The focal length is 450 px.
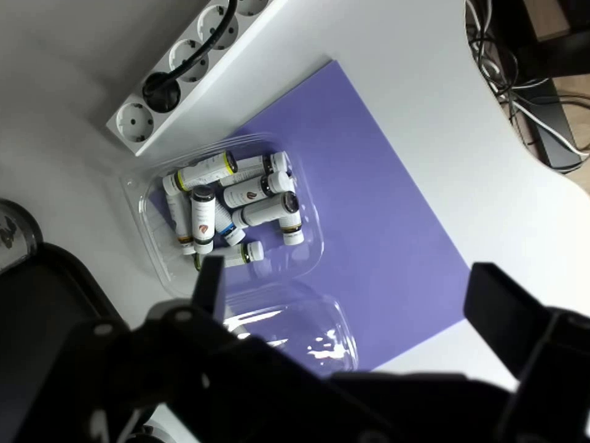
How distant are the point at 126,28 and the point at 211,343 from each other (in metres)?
0.47

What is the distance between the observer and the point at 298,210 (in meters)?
0.47

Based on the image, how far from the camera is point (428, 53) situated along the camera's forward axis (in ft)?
1.52

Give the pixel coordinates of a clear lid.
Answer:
[298,327]

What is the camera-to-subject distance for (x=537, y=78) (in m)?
1.22

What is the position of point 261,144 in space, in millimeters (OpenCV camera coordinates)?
(-37, -84, 492)

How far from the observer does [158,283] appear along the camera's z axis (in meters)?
0.55

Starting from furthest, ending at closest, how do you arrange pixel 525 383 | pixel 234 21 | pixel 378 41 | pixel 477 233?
1. pixel 477 233
2. pixel 378 41
3. pixel 234 21
4. pixel 525 383

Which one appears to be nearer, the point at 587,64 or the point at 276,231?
the point at 276,231

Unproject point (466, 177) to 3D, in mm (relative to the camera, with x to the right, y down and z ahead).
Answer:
(181, -47, 493)

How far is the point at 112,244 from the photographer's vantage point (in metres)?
0.54

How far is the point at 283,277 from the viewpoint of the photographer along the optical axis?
53.4cm

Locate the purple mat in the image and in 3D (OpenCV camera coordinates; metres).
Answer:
(385, 246), at (0.101, 0.028, 0.518)

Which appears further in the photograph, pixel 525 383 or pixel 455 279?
pixel 455 279

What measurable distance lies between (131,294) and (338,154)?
0.31 meters

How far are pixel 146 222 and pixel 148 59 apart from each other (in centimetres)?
18.3

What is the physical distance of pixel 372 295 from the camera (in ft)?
1.75

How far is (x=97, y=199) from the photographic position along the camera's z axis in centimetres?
52.1

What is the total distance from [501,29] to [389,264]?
3.054 ft

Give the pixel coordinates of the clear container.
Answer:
[292,265]
